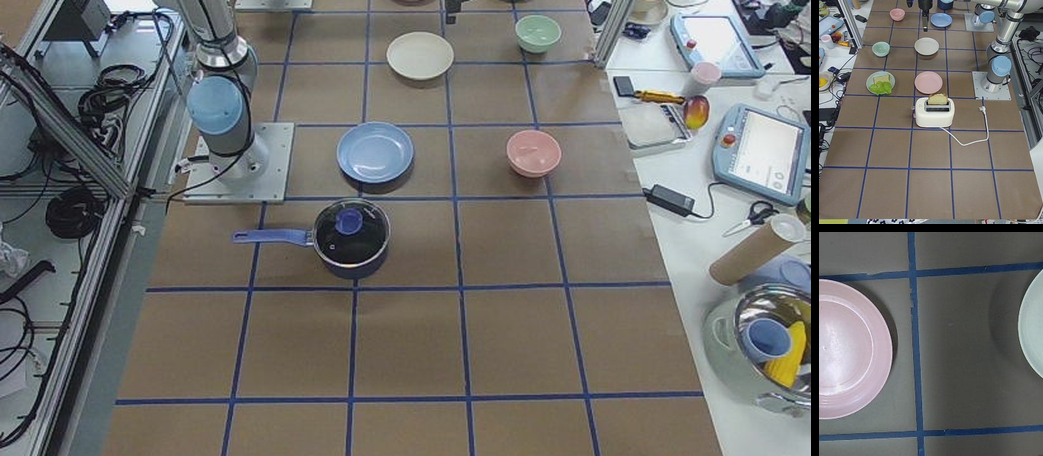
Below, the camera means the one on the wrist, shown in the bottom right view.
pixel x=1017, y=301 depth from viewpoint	51 cm
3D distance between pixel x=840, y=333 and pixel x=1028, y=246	29 cm
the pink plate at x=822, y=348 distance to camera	51 cm
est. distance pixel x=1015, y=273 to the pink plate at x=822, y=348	30 cm
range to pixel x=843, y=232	48 cm
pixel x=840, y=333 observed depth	51 cm
